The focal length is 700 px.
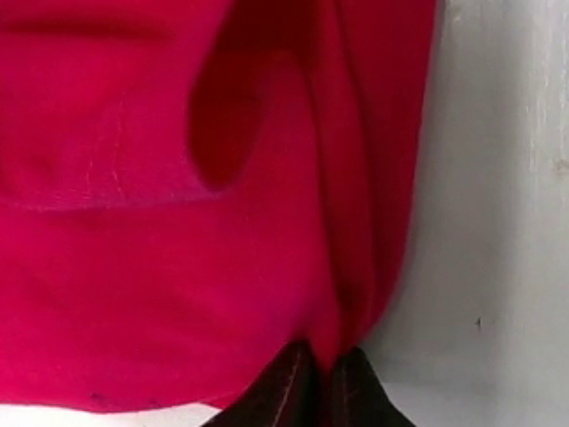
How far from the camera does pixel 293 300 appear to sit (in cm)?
13.9

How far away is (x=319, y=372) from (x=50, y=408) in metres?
0.10

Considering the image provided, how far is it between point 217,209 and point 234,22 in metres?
0.04

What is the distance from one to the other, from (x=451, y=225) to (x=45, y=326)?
3.80 inches

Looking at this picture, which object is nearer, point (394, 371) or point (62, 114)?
point (62, 114)

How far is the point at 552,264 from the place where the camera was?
0.412ft

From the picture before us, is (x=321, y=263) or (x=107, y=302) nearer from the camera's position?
(x=321, y=263)

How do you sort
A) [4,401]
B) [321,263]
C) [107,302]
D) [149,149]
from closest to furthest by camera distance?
1. [149,149]
2. [321,263]
3. [107,302]
4. [4,401]

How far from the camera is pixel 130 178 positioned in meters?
0.11

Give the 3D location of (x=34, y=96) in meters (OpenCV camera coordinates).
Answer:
(-0.044, -0.020, 0.128)

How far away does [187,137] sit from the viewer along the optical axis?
0.355 feet

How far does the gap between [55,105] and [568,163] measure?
3.53 inches

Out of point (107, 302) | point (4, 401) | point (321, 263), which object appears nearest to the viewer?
point (321, 263)

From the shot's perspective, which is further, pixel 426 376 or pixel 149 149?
pixel 426 376

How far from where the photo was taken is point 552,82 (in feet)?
0.37

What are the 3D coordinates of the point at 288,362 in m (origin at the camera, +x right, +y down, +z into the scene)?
(0.001, 0.028, 0.127)

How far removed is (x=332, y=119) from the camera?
0.403 ft

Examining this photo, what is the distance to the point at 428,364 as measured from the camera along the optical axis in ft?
0.47

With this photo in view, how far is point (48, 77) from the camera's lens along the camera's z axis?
127 mm

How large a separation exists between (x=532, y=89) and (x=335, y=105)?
0.03m

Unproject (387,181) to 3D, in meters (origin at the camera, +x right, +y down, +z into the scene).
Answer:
(0.019, -0.006, 0.126)

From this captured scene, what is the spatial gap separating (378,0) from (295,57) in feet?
0.06

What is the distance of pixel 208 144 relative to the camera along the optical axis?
0.11m
